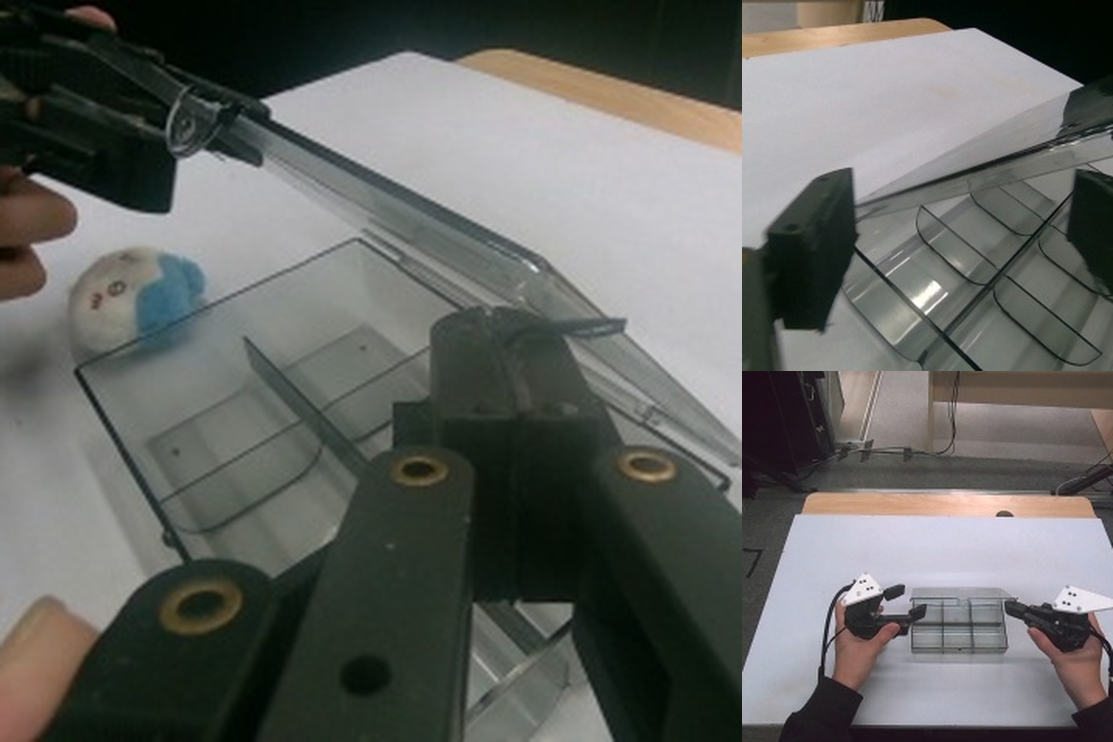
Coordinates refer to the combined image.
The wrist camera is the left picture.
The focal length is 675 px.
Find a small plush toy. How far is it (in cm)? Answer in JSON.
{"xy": [134, 298], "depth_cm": 29.8}
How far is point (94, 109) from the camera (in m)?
0.195
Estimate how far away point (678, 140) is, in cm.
43.3
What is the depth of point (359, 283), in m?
0.339
